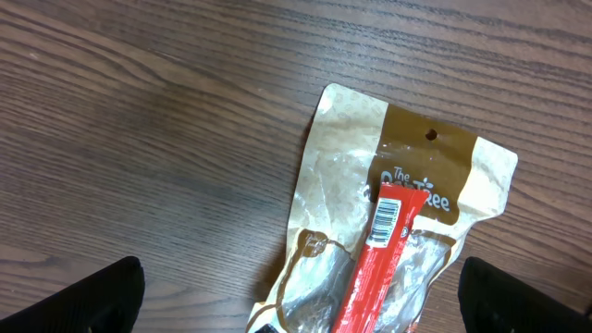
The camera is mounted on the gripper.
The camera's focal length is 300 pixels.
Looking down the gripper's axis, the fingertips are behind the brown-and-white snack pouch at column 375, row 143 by 11.5 centimeters.
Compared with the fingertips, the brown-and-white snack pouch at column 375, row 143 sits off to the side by 5.2 centimeters to the right.
